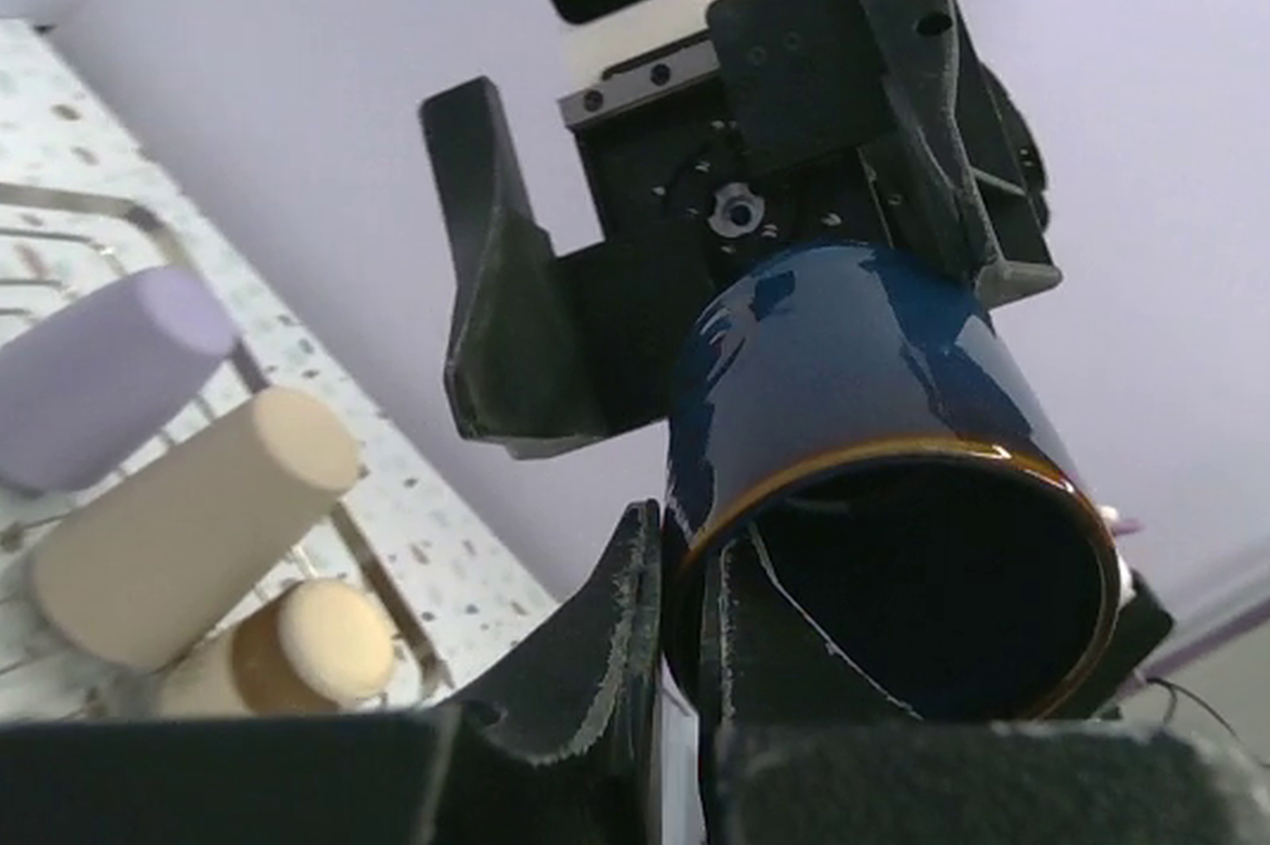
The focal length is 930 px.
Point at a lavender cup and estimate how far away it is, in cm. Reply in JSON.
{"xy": [93, 380], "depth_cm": 42.0}
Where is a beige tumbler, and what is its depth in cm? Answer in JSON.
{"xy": [188, 521], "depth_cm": 40.6}
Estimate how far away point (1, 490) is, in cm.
45.3
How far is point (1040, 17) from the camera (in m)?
0.725
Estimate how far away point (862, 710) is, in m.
0.074
